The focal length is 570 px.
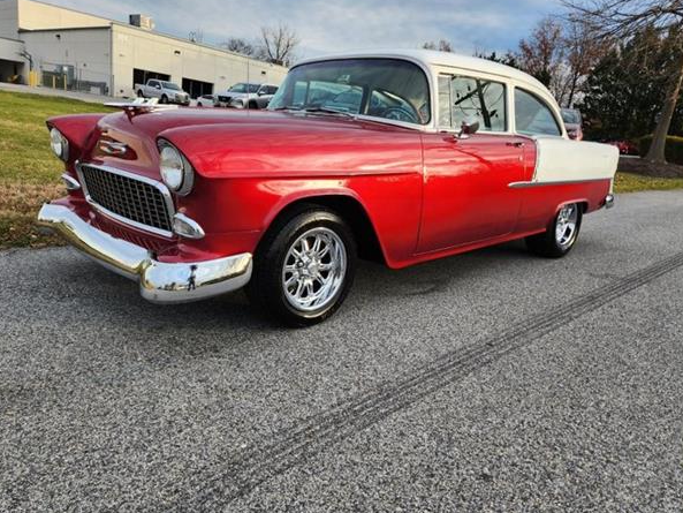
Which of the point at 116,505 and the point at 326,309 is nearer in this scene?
the point at 116,505

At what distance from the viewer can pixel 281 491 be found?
1878mm

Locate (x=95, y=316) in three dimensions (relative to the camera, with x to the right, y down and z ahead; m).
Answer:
(-1.37, 0.33, 3.15)

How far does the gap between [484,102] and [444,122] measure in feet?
2.18

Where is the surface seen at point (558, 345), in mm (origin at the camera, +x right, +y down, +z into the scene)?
(1269, 519, 3314)

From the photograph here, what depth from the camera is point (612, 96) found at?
39.2 metres

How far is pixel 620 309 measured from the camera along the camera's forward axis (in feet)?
13.3

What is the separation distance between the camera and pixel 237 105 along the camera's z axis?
4.76 meters

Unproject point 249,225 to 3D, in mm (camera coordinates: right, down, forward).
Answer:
(-452, -153, 2785)

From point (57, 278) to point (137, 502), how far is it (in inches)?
93.7

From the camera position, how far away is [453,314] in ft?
12.1

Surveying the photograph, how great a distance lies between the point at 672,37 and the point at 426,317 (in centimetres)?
1900

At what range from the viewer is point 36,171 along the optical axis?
288 inches

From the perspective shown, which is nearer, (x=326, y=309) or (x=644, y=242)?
(x=326, y=309)

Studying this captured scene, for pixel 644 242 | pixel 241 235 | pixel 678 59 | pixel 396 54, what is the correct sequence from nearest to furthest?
pixel 241 235
pixel 396 54
pixel 644 242
pixel 678 59

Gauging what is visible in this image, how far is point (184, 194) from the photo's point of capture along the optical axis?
269cm

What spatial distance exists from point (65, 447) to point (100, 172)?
1770 mm

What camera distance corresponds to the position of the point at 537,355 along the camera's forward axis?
124 inches

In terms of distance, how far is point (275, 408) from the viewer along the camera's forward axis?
2.38 metres

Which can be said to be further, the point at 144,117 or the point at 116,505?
the point at 144,117

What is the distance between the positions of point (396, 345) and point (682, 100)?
35.2 meters

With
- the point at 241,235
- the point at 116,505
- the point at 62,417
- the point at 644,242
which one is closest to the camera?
the point at 116,505

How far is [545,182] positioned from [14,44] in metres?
62.8
